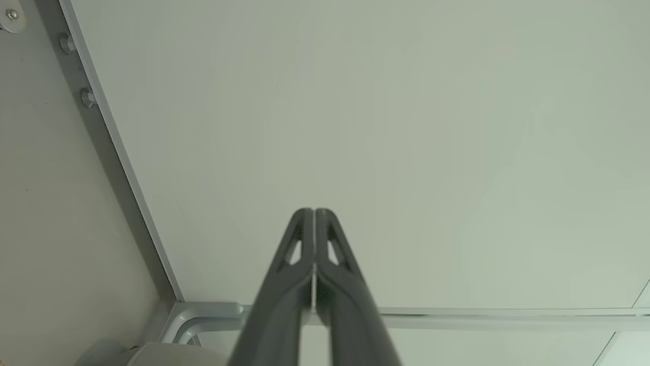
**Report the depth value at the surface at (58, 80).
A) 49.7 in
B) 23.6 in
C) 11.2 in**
B

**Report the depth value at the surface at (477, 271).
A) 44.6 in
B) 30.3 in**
B

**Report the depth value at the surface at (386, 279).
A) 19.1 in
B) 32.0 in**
B

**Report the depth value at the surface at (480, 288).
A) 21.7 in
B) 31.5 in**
B

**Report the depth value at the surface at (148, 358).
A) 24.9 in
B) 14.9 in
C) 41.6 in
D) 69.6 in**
A

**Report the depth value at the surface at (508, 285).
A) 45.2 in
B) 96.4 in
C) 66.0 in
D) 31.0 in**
D

